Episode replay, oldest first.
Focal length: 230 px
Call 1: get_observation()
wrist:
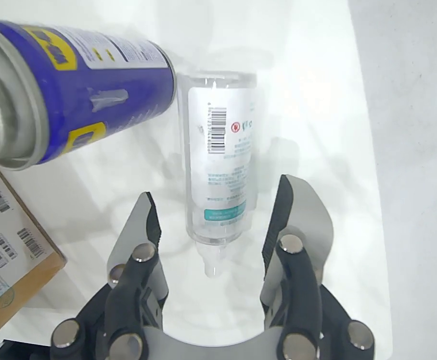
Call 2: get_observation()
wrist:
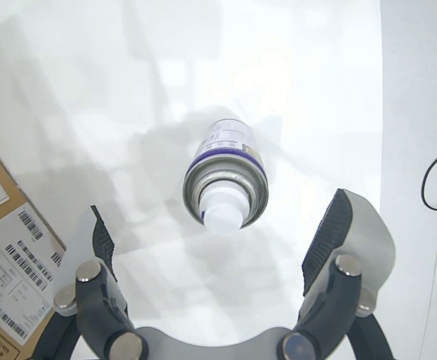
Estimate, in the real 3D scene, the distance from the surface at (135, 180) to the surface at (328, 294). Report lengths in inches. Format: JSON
{"value_in": 7.7}

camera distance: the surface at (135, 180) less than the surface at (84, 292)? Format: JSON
{"value": false}

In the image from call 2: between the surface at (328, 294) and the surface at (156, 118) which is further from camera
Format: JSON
{"value": "surface at (156, 118)"}

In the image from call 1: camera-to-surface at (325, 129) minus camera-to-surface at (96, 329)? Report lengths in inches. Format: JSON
{"value_in": 2.4}

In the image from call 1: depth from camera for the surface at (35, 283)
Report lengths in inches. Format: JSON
{"value_in": 9.0}

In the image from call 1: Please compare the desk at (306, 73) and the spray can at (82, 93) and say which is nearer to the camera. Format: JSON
{"value": "spray can"}

